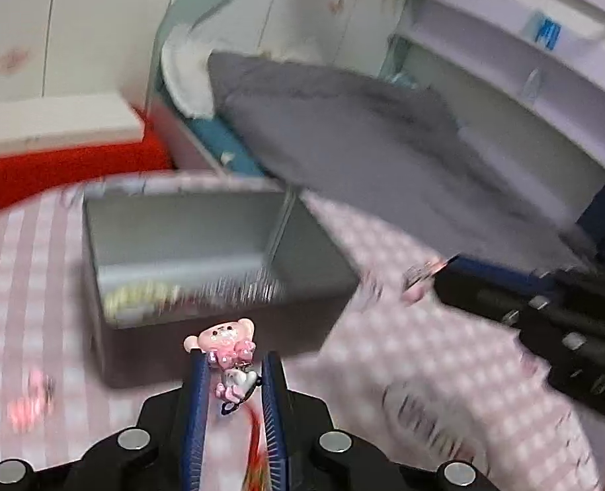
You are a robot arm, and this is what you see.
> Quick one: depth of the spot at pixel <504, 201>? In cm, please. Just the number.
119.6
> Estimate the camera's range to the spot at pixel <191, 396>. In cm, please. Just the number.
8.6
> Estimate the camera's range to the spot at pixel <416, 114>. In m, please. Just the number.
1.511
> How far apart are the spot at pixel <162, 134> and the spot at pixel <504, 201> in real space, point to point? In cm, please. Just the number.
113.2
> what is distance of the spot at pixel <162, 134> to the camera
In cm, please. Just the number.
126.8
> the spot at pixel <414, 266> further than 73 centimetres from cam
No
